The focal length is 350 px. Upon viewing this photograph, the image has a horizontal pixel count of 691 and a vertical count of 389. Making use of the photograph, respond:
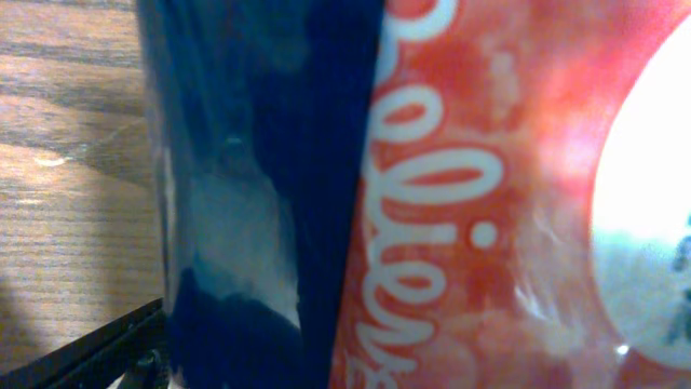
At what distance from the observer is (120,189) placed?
9.2cm

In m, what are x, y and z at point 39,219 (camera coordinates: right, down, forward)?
(-0.083, 0.007, 0.093)

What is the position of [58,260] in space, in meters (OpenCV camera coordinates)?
(-0.079, 0.018, 0.095)

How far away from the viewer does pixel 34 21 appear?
85mm

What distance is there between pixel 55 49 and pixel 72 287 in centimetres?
6.3

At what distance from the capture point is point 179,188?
89mm

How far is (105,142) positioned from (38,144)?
0.67 inches

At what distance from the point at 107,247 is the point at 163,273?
0.055ft

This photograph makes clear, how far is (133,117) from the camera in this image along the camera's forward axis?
89 mm

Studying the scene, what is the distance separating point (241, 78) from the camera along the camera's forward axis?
8.3 centimetres

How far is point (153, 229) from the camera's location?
0.094 meters

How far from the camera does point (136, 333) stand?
0.075 m

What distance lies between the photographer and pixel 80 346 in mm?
65

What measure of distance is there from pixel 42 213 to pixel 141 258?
1.11 inches

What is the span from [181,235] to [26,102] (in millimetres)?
51

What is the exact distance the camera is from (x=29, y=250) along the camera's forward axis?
9.4cm

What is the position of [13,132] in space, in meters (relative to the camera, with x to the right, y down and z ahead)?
(-0.086, -0.016, 0.089)

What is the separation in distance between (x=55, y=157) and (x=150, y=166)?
25 millimetres
